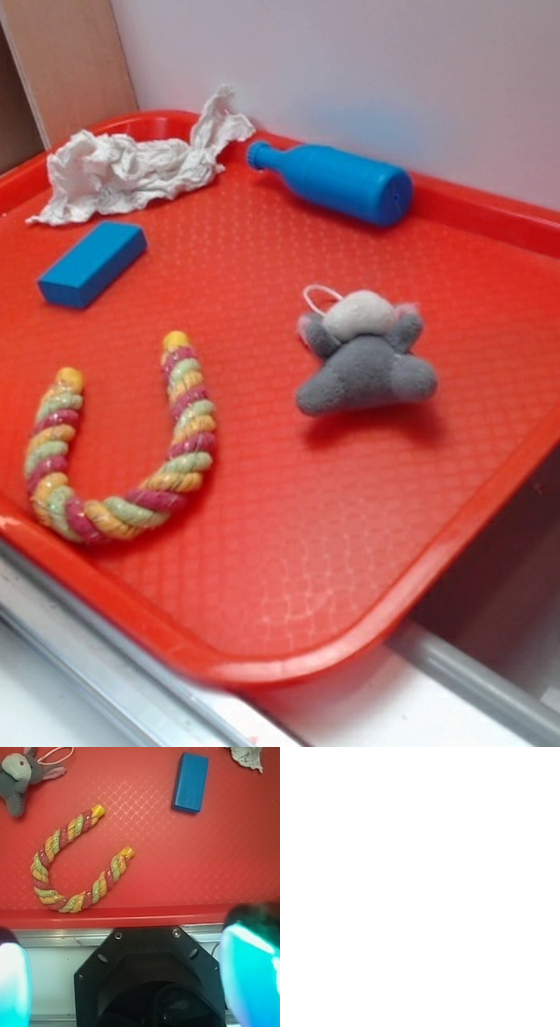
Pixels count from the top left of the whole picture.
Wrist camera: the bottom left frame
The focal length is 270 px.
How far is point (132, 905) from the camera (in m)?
0.28
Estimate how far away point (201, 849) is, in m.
0.29
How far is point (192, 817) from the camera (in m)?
0.29
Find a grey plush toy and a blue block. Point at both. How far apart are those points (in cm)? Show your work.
Grey plush toy: pixel (14, 776), depth ≈ 25.3 cm
Blue block: pixel (191, 782), depth ≈ 27.9 cm
Offset across the image ≈ 17.5 cm
Depth offset = 27.9 - 25.3 = 2.6 cm
Straight-line distance = √(offset across the image² + depth offset²) = √(17.5² + 2.6²) = 17.7 cm
